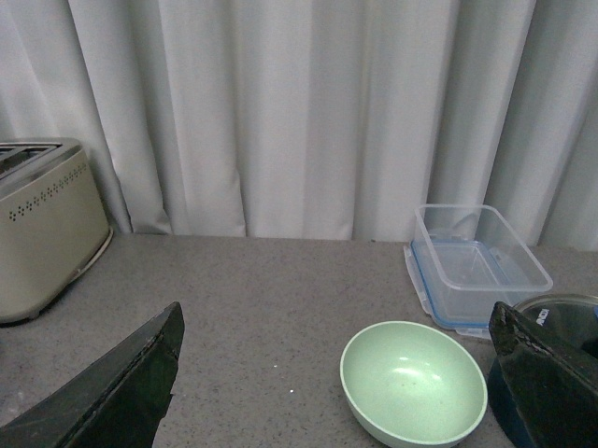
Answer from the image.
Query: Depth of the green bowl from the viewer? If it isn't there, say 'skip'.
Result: 40.6 cm.
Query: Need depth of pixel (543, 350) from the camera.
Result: 8.1 cm.
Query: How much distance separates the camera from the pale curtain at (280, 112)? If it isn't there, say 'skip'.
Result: 55.8 cm.
